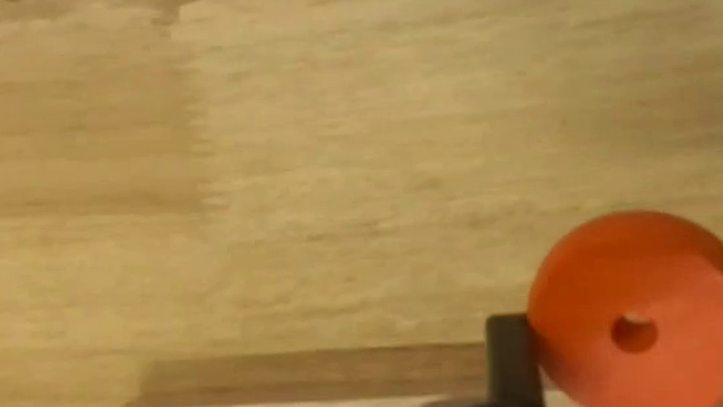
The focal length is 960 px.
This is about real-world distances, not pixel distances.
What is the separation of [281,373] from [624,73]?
110 millimetres

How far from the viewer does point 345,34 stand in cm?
22.1

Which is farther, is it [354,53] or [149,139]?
[149,139]

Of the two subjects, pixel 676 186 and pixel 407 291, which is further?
pixel 407 291

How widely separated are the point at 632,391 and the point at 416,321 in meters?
0.078

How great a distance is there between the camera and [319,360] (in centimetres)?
23.6

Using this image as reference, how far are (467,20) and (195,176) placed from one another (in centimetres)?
7.6

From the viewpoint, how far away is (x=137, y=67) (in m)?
0.240

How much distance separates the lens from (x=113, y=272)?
251 millimetres

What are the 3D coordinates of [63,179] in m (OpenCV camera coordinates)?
(-0.074, -0.005, 0.251)

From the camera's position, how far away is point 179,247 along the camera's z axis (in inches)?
9.59

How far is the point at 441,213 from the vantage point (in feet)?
0.722

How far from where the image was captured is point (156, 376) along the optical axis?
0.252 m

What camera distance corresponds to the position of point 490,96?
0.213 metres

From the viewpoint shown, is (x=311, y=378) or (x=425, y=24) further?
(x=311, y=378)

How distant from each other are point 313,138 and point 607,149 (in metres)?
0.068

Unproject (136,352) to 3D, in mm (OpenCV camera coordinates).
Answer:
(-57, 39, 252)

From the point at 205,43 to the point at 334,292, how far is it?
65 millimetres

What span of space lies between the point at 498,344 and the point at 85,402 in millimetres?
147

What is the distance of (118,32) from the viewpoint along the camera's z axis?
9.44 inches

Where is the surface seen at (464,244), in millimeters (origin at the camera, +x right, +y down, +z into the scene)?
(24, 9, 219)
